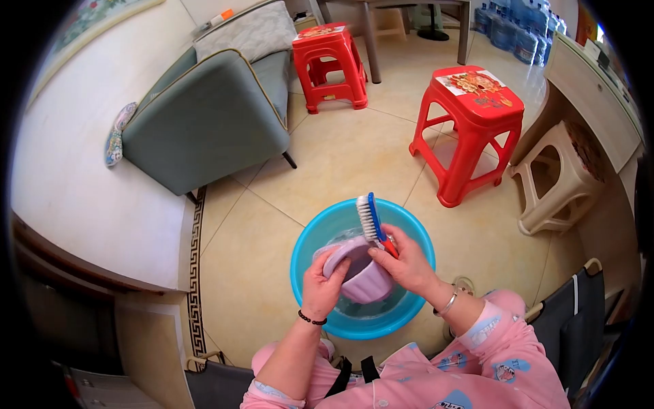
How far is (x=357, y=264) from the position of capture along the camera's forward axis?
0.351 metres

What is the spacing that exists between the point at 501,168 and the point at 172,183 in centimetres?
167.2

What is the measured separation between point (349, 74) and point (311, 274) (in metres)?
1.081

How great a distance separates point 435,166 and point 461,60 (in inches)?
49.49

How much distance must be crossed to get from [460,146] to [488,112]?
162mm

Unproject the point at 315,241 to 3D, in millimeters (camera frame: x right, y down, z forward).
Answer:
(-42, 94, 546)

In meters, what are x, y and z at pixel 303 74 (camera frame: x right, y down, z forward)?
(-0.156, -0.734, 1.005)

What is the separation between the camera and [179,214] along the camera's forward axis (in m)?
1.044

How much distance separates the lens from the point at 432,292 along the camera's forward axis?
0.270m

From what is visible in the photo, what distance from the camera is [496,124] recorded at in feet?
1.491

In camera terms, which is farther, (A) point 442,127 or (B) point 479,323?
(A) point 442,127

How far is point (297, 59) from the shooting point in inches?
36.28

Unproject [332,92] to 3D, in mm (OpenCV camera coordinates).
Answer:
(8, -659, 1097)

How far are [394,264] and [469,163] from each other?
536 millimetres

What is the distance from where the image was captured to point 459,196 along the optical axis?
76.1 cm

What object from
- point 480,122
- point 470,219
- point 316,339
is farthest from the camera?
point 470,219

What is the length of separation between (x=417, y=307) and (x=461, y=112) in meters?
0.562

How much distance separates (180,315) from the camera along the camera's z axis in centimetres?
91.5

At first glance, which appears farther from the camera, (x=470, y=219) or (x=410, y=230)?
(x=470, y=219)

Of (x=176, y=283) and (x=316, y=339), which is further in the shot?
(x=176, y=283)

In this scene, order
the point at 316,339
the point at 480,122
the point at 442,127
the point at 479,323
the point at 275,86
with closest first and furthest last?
1. the point at 479,323
2. the point at 316,339
3. the point at 480,122
4. the point at 275,86
5. the point at 442,127

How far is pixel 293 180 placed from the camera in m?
1.059

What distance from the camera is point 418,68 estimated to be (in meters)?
1.365
